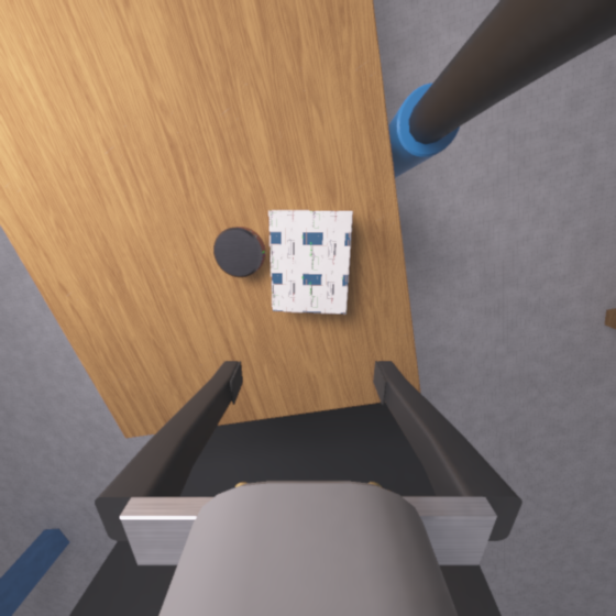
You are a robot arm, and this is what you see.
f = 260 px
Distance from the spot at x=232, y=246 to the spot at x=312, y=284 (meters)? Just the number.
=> 0.15
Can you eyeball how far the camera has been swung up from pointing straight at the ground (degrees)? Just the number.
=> 20
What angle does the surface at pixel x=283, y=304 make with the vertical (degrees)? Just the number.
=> 90
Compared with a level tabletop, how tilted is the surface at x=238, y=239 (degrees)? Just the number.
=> 0
